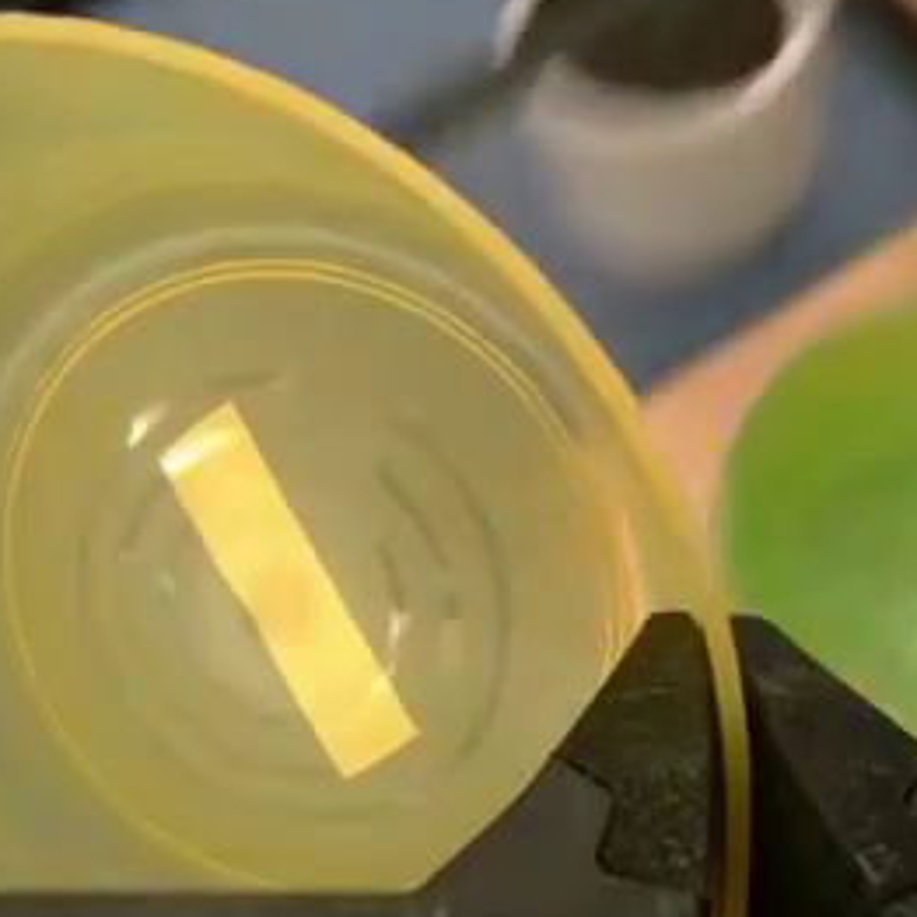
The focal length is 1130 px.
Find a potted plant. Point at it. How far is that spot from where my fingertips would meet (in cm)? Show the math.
Where the fingertips would meet: pixel (708, 665), depth ≈ 10.9 cm
Potted plant: pixel (677, 103), depth ≈ 32.6 cm
Forward = object depth - fingertip depth = 32.6 - 10.9 = 21.7 cm
Right of the fingertips ≈ 1.2 cm
Down from the fingertips ≈ -12.5 cm
Distance = √(forward² + right² + down²) = √(21.7² + 1.2² + (-12.5)²) = 25.1 cm
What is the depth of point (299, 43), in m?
0.47
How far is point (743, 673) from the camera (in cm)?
9.0
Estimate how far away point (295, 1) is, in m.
0.48
